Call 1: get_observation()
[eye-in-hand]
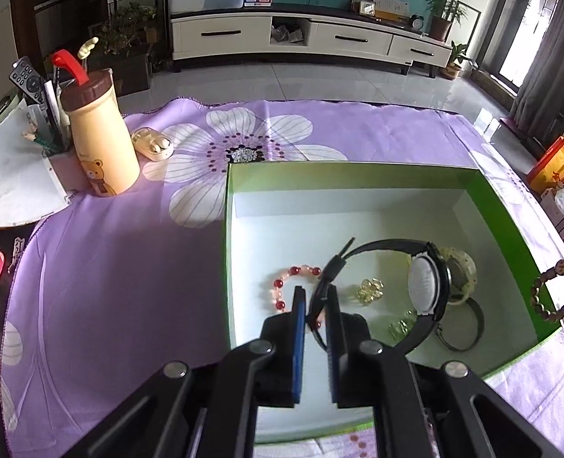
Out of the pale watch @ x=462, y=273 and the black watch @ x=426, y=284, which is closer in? The black watch
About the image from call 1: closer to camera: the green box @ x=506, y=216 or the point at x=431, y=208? The green box @ x=506, y=216
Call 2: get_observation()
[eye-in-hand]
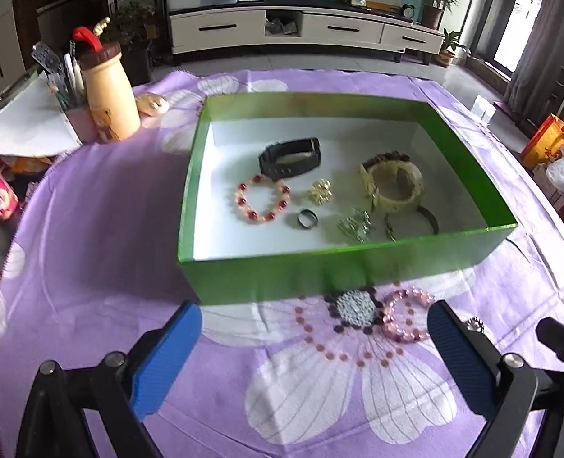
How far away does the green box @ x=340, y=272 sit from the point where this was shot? 7.6 in
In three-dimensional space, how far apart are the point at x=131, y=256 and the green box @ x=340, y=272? 7.7 in
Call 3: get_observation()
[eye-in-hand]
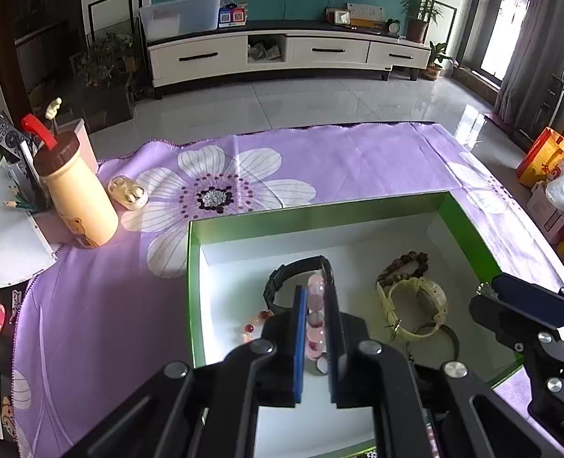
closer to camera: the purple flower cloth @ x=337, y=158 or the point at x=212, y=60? The purple flower cloth @ x=337, y=158
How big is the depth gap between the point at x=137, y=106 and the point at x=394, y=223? 47.3 in
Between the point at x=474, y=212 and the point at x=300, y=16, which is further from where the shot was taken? The point at x=300, y=16
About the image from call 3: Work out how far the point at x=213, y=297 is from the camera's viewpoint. 10.7 in
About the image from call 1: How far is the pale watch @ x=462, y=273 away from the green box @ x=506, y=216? 3.3 in
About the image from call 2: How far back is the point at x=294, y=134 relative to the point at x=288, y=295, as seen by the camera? 4.5 in
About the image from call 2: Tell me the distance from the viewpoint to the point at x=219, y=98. 11.0 in
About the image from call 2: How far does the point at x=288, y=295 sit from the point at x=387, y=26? 84.1 in
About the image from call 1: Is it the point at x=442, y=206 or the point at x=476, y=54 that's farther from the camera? The point at x=476, y=54
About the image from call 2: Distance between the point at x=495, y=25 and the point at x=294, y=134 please 125.6 in
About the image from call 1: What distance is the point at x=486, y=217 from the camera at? 10.0 in
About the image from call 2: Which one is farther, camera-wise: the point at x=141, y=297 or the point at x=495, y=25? The point at x=495, y=25
